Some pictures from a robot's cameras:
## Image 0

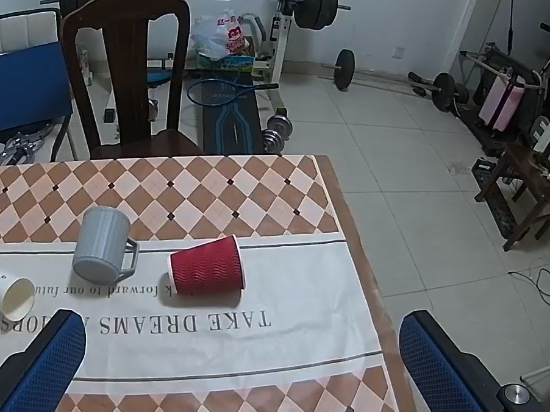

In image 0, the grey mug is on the left.
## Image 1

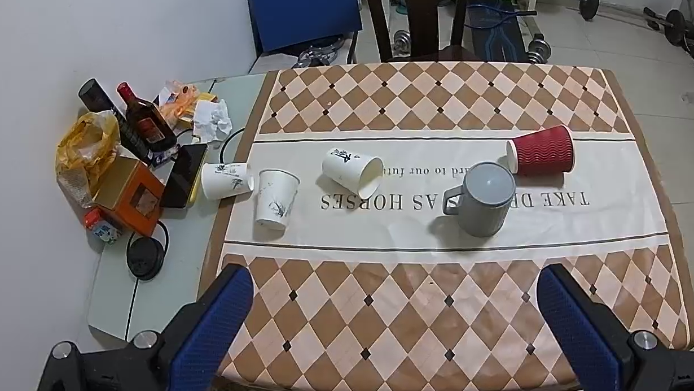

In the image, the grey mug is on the right.
